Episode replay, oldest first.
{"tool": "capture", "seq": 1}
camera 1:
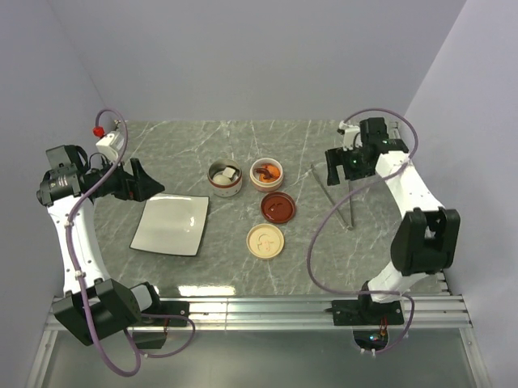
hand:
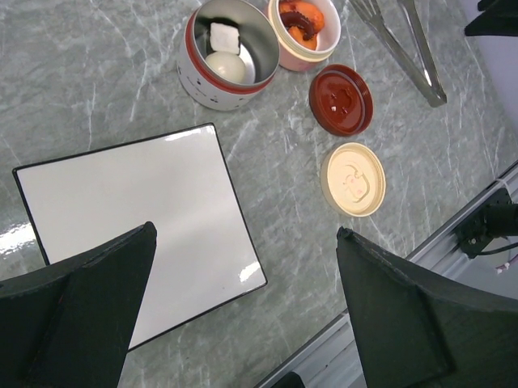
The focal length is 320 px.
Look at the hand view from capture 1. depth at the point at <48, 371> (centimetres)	7.6
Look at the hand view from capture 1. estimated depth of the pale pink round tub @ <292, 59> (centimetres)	45.1
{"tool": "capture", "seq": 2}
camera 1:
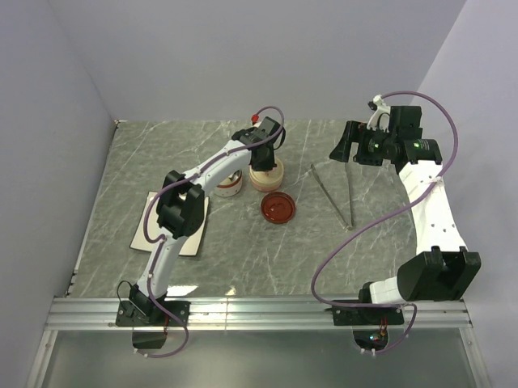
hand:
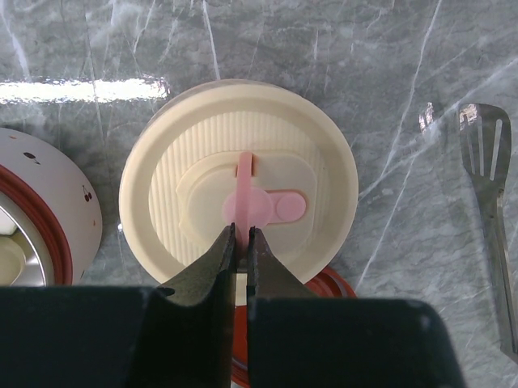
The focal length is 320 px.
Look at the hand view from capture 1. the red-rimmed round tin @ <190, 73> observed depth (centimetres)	36.5
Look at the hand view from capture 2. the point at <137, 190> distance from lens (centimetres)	14.0
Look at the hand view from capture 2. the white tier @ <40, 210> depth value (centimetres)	13.9
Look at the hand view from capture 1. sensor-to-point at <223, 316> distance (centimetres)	39.4
